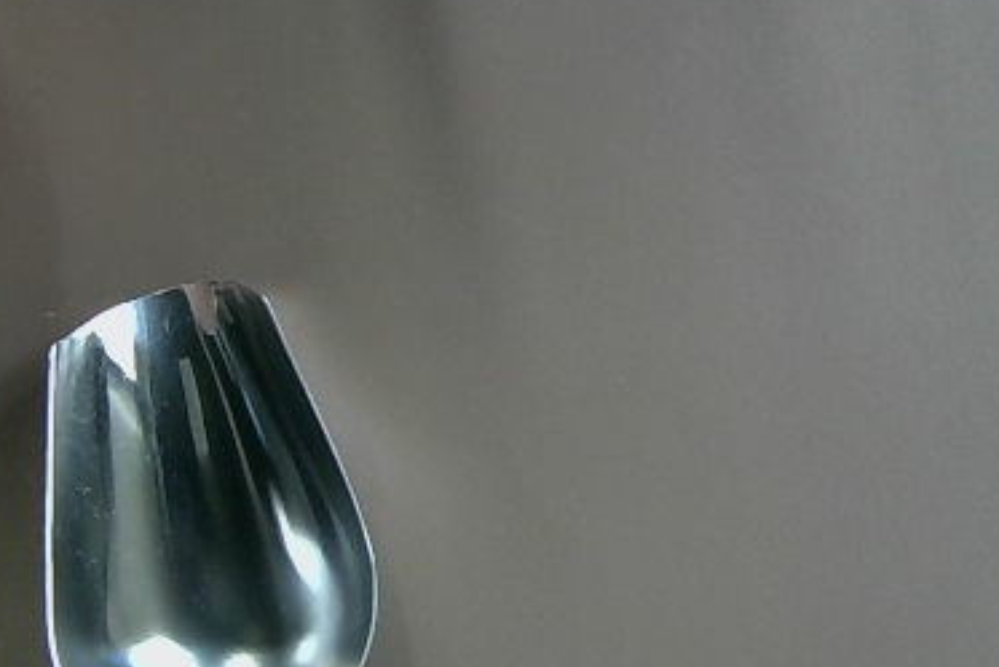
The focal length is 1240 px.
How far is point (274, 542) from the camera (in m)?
0.373
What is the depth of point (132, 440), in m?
0.380
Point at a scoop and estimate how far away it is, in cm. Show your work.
Location: (210, 542)
Edge pixels: (46, 626), (373, 626)
Span in pixels = 373 - 46 = 327 px
Real span: about 9.6 cm
Depth = focal length * real span / span in pixels = 1240 * 9.6 / 327 = 36.4 cm
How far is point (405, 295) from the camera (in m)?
0.401
